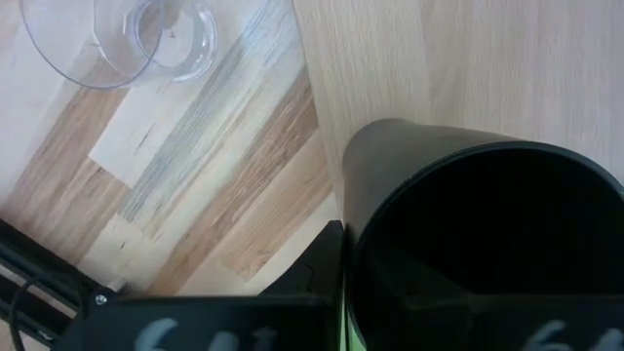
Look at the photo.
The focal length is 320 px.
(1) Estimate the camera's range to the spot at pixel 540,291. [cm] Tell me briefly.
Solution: The spot at pixel 540,291 lies at roughly 10.9 centimeters from the camera.
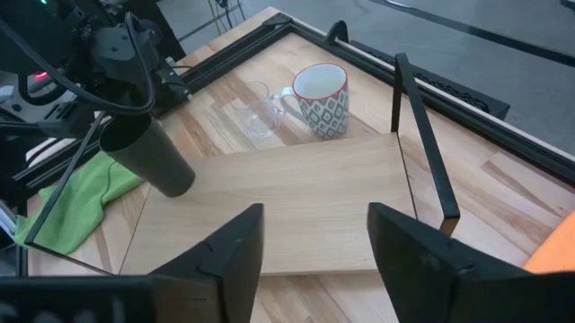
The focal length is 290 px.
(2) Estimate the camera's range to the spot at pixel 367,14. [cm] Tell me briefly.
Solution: The spot at pixel 367,14 lies at roughly 233.1 centimeters from the camera.
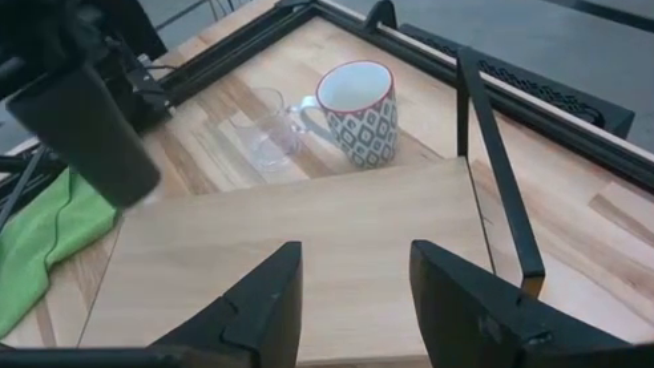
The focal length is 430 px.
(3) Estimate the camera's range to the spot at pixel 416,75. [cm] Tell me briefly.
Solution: The spot at pixel 416,75 lies at roughly 61.0 centimeters from the camera.
